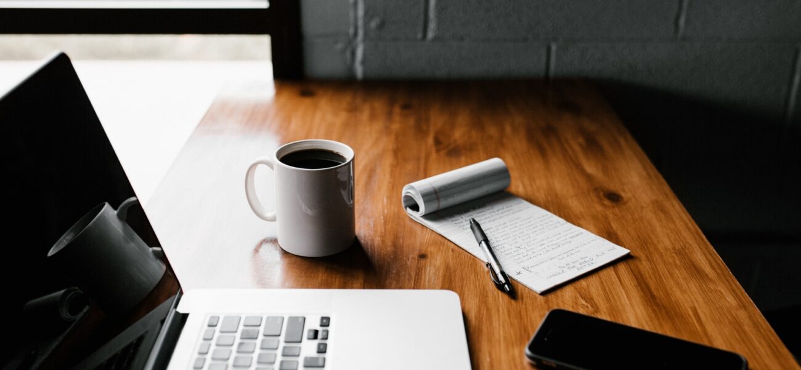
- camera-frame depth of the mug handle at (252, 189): 1.002 m
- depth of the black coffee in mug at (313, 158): 0.979 m
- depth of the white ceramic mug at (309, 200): 0.943 m
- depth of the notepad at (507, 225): 1.041 m
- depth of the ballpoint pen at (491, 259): 0.964 m
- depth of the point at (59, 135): 0.780 m
